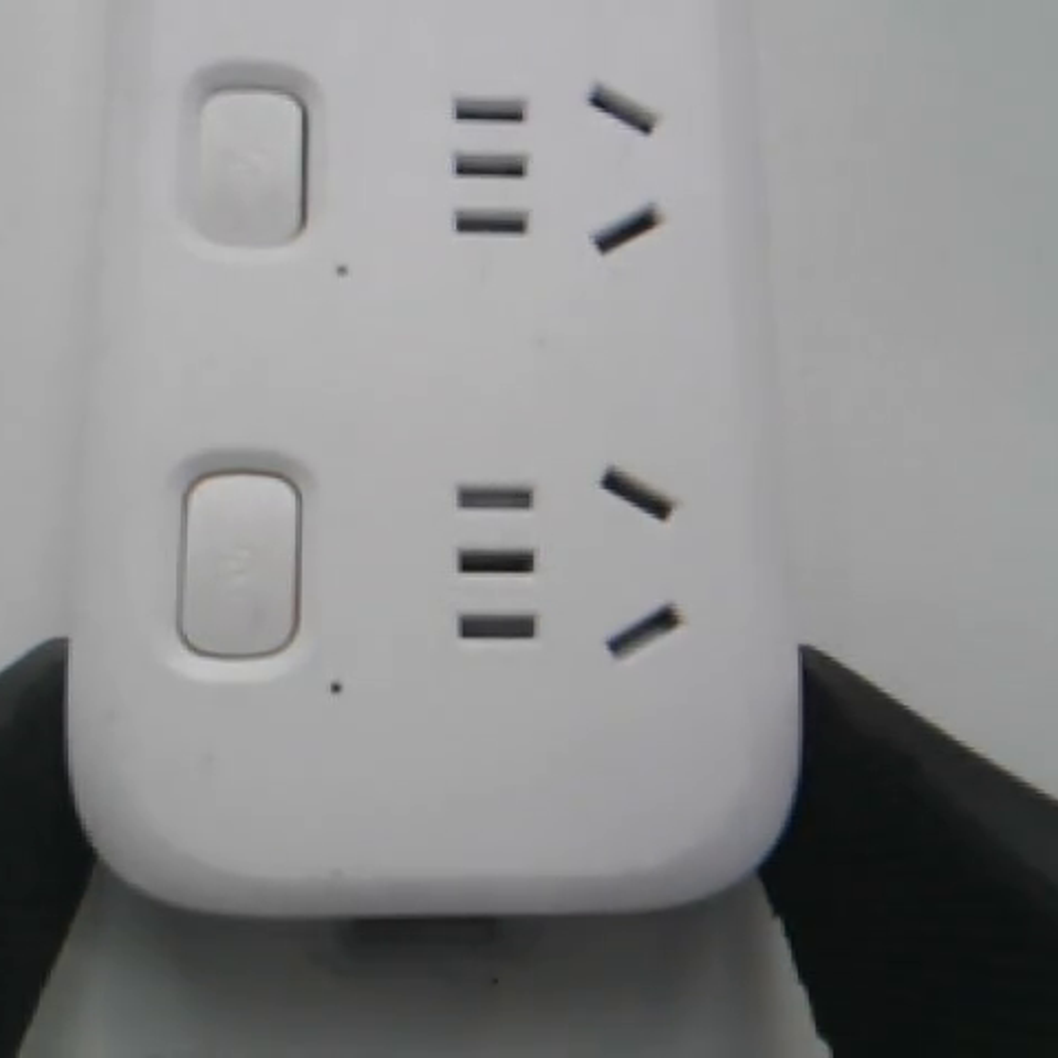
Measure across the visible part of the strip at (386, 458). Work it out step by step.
Physical size ≈ 6.1 cm
Opposite edges: (87, 458), (763, 458)
Size in pixels = 763 − 87 = 676 px
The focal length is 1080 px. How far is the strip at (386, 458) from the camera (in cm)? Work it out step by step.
Depth = focal length × physical size ÷ size in pixels = 1080 × 6.1 ÷ 676 = 9.7 cm
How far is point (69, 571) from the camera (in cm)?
12.6
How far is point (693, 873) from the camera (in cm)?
9.0
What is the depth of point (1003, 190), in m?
0.147
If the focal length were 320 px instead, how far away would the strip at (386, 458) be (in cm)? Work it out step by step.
Depth = focal length × physical size ÷ size in pixels = 320 × 6.1 ÷ 676 = 2.9 cm
